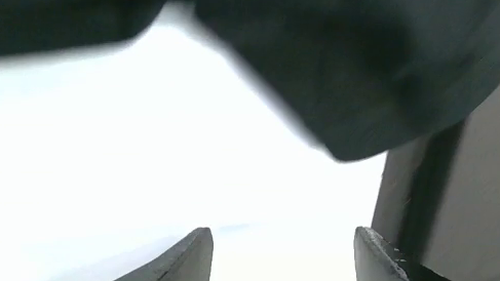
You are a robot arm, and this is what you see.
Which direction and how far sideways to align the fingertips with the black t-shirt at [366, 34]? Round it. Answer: Right 0.03m
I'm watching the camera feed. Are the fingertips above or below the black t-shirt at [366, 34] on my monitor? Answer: Below
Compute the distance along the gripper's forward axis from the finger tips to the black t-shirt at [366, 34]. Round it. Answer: Roughly 0.05m
